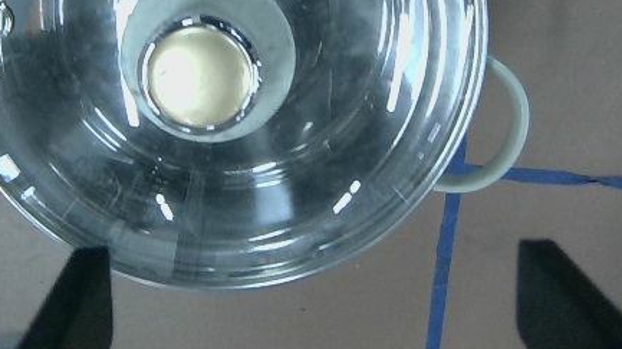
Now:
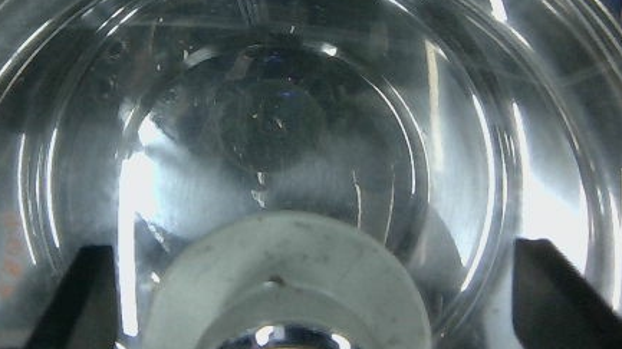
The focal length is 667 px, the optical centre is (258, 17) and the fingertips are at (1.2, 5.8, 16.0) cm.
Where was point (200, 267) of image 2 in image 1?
[152, 3]
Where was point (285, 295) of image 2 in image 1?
[202, 8]
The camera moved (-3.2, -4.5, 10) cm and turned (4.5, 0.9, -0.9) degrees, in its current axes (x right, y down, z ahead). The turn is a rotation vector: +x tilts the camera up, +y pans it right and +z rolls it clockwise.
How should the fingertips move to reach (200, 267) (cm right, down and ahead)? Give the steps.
Same point in image 1: (152, 3)
Lens distortion: small
Without the rotation = (152, 3) rotated by (-4.5, -0.9, 0.9) degrees = (141, 54)
Shift in y = 54 − 267 = -213 px
Pixels from centre = 54 − 17 = 37 px
Depth = (focal length × move down − pixels from centre × move ahead) ÷ shift = (667 × (-4.5) − 37 × 10) ÷ (-213) = (-3001.5 − 370) ÷ (-213) = -3371.5 ÷ (-213) = 15.8 cm
Right of the camera = (x − centre x) × depth ÷ focal length = (200 − 258) × 15.8 ÷ 667 = -1.4 cm
Down from the camera = (y − centre y) × depth ÷ focal length = (267 − 17) × 15.8 ÷ 667 = 5.9 cm
From the fingertips = (right, down, depth) − fingertips = (-1.4, 5.9, 15.8) − (1.2, 5.8, 16.0) = (-2.6, 0.1, -0.2) cm
Would closing now pinch that exact spot? maybe
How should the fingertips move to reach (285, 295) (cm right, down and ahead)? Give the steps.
Same point in image 1: (202, 8)
Lens distortion: small
Without the rotation = (202, 8) rotated by (-4.5, -0.9, 0.9) degrees = (191, 60)
Shift in y = 60 − 295 = -235 px
Pixels from centre = 60 − 17 = 43 px
Depth = (focal length × move down − pixels from centre × move ahead) ÷ shift = (667 × (-4.5) − 43 × 10) ÷ (-235) = (-3001.5 − 430) ÷ (-235) = -3431.5 ÷ (-235) = 14.6 cm
Right of the camera = (x − centre x) × depth ÷ focal length = (285 − 258) × 14.6 ÷ 667 = 0.6 cm
Down from the camera = (y − centre y) × depth ÷ focal length = (295 − 17) × 14.6 ÷ 667 = 6.1 cm
From the fingertips = (right, down, depth) − fingertips = (0.6, 6.1, 14.6) − (1.2, 5.8, 16.0) = (-0.6, 0.3, -1.4) cm
Would closing now pinch that exact spot? yes
